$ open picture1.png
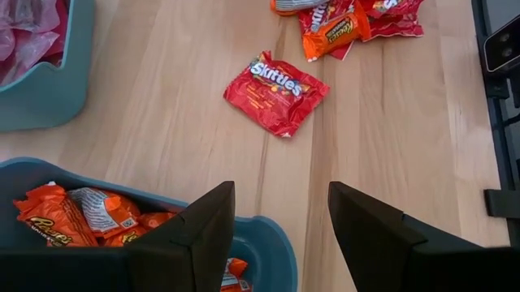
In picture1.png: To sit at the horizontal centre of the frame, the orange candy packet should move right.
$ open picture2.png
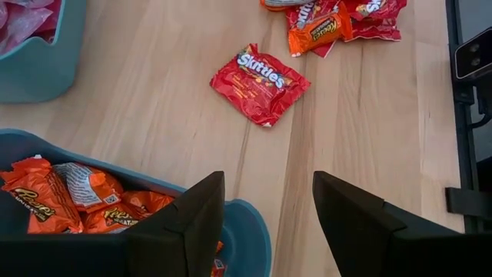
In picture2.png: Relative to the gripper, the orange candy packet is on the left.
